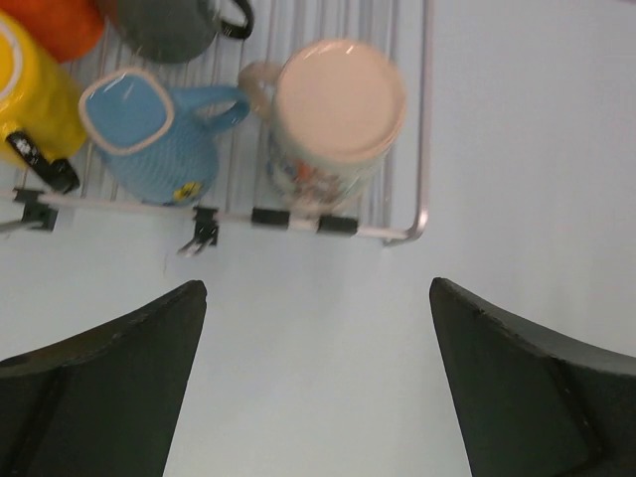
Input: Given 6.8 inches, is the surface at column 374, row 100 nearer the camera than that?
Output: no
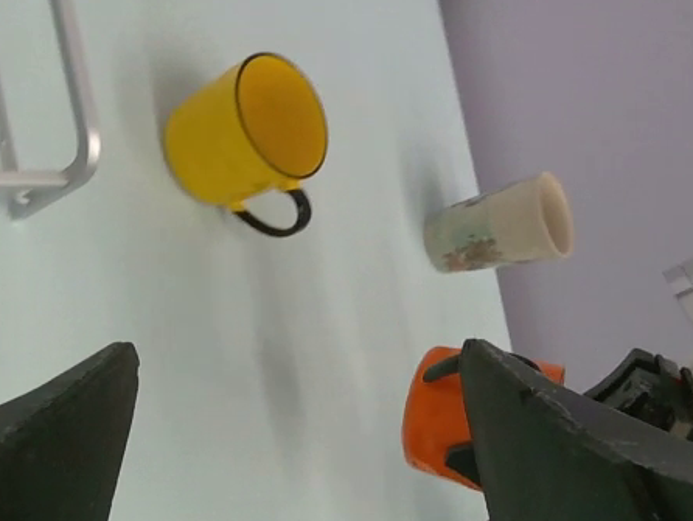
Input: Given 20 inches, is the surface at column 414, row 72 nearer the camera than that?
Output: no
